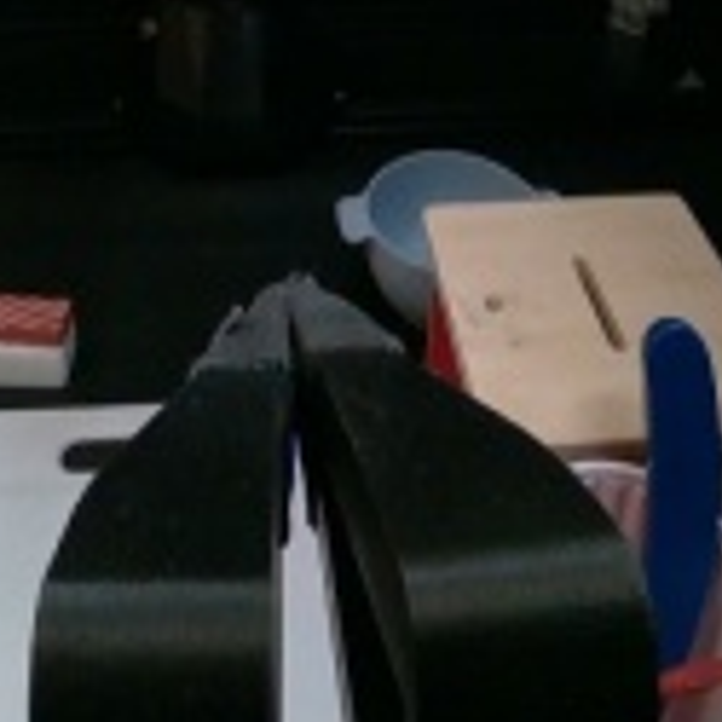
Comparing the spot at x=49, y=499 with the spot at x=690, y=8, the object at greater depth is the spot at x=690, y=8.
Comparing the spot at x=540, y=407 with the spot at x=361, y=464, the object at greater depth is the spot at x=540, y=407.
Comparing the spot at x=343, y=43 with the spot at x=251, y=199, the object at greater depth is the spot at x=343, y=43.
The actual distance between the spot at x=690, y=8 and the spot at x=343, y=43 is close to 34.2 cm.
